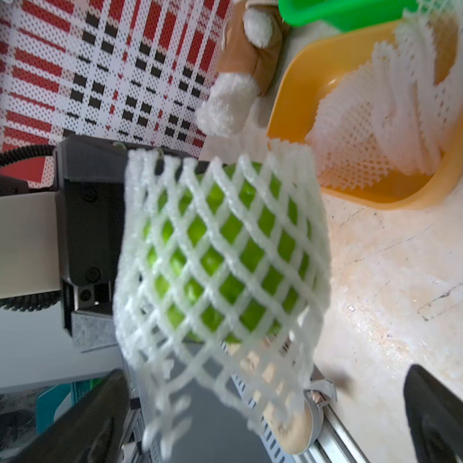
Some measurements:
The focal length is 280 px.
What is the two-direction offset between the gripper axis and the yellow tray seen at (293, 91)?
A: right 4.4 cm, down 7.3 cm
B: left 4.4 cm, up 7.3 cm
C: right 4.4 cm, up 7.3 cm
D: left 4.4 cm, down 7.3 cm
C
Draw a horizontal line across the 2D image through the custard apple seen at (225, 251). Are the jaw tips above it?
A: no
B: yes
A
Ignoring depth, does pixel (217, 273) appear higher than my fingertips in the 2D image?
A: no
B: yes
B
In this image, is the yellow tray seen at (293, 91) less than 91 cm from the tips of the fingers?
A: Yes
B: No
A
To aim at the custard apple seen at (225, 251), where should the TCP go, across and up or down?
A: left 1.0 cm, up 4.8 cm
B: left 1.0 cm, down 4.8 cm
A
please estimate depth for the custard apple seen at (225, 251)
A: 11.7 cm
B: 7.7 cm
B
